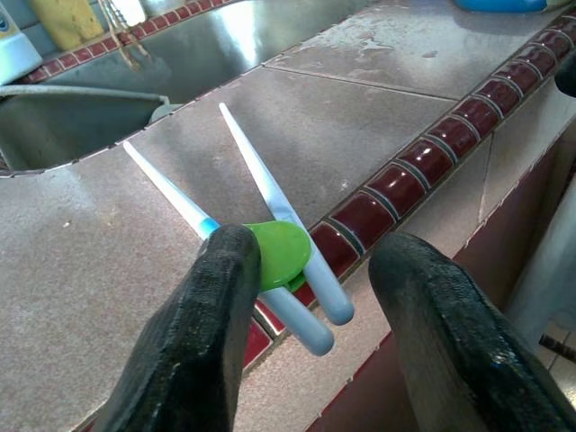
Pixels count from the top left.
> Say the depth of the green clip near x=283, y=253. I need it in centimetres. Tell me briefly.
It's about 11.0cm away.
> Depth estimate for the spot at pixel x=175, y=29, please. I need it in centimetres. Tell me briefly.
Looks like 51.0cm.
> How far into the scene is the spot at pixel x=17, y=152, counting from the camera in centimetres? Tell me briefly.
Around 39.2cm.
